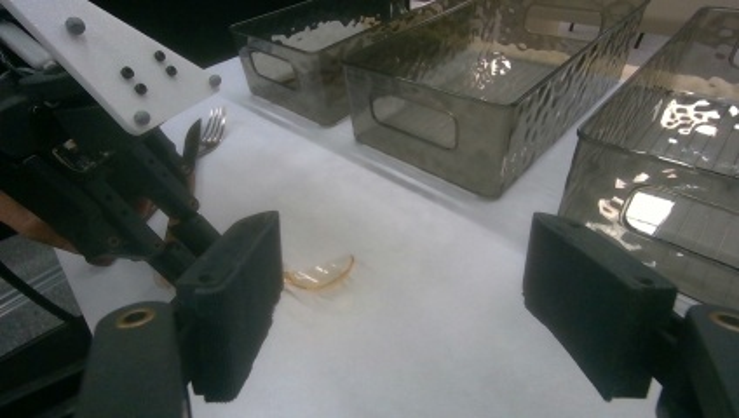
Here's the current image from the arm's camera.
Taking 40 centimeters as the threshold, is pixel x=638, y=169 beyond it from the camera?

no

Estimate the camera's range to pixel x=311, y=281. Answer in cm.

roughly 24.0 centimeters

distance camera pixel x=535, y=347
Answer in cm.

roughly 19.5 centimeters

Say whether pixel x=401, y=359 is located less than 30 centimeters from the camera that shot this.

yes

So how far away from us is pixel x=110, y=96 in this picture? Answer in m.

roughly 0.146 meters

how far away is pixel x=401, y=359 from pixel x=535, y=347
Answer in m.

roughly 0.070 meters

